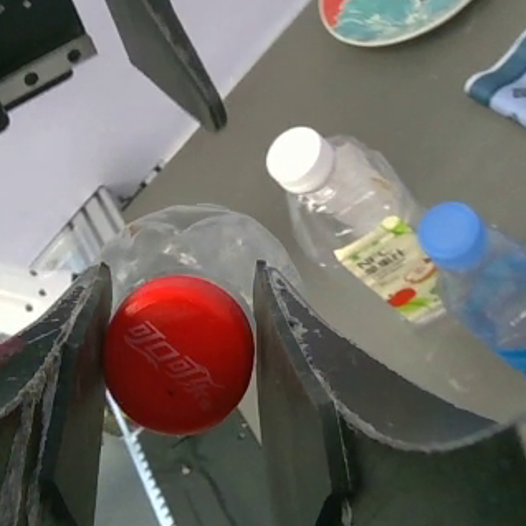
Q: the bottle at [356, 214] broader than 4.4 centimetres
Answer yes or no.
A: yes
Q: the blue cap at [452, 234] broader than 8.8 centimetres
Answer yes or no.
A: no
Q: Estimate depth: the red cap at [179, 346]. Reply in plain English.
A: Estimated at 12.2 centimetres.
Q: how far away is the red cap at [179, 346] from the blue cap at [452, 234]
Reply in plain English.
A: ~24.6 centimetres
Q: Which is farther away in this picture, the bottle at [356, 214] or the blue cap at [452, 234]? Reply in plain English.
A: Looks like the bottle.
